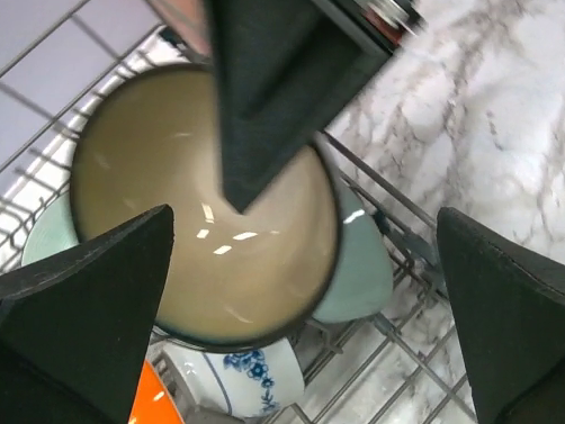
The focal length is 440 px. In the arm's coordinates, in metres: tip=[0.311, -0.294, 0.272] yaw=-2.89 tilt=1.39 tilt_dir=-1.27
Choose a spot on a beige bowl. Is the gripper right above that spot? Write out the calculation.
Beige bowl: at (249, 274)
Spot straight below the gripper: (331, 250)
Offset right in the picture ≈ -0.043 m
Offset up in the picture ≈ -0.003 m
Picture right, in the arm's axes = (cos(yaw), sin(yaw)) = (cos(-2.89), sin(-2.89)) = (-0.969, -0.249)
Picture up, in the arm's axes = (-sin(yaw), cos(yaw)) = (0.249, -0.969)
Move = offset right × picture right + offset up × picture up = -0.043 × (-0.969, -0.249) + (-0.003) × (0.249, -0.969) = (0.041, 0.014) m
Goal = tip + move = (0.311, -0.294) + (0.041, 0.014) = (0.352, -0.280) m
Length of the move = √(0.041² + 0.014²) = 0.043 m
Lined up (within 0.02 m)? 0.043 ≥ 0.02, so no
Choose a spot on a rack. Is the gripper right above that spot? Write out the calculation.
Rack: at (377, 350)
Spot straight below the gripper: (331, 250)
Offset right in the picture ≈ -0.017 m (as if seen from straight overhead; perspective puts the point's pixel right of the landing spot)
Offset up in the picture ≈ -0.016 m
Picture right, in the arm's axes = (cos(yaw), sin(yaw)) = (cos(-2.89), sin(-2.89)) = (-0.969, -0.249)
Picture up, in the arm's axes = (-sin(yaw), cos(yaw)) = (0.249, -0.969)
Move = offset right × picture right + offset up × picture up = -0.017 × (-0.969, -0.249) + (-0.016) × (0.249, -0.969) = (0.012, 0.020) m
Goal = tip + move = (0.311, -0.294) + (0.012, 0.020) = (0.323, -0.274) m
Length of the move = √(0.012² + 0.020²) = 0.023 m
Lined up (within 0.02 m)? 0.023 ≥ 0.02, so no
